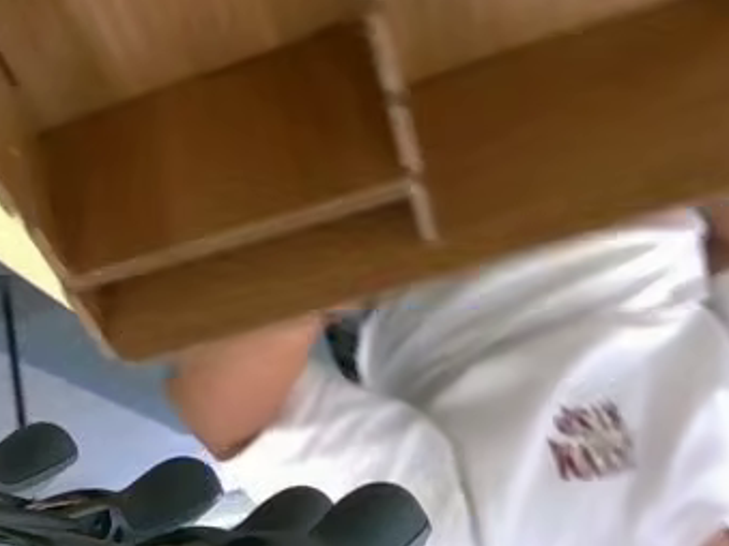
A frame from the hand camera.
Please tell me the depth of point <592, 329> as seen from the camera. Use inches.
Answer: Depth: 34.5in.
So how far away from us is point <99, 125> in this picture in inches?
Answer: Its depth is about 10.5in.
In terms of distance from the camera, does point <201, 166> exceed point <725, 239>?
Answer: Nope.
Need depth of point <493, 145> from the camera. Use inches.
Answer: 11.0in from the camera.
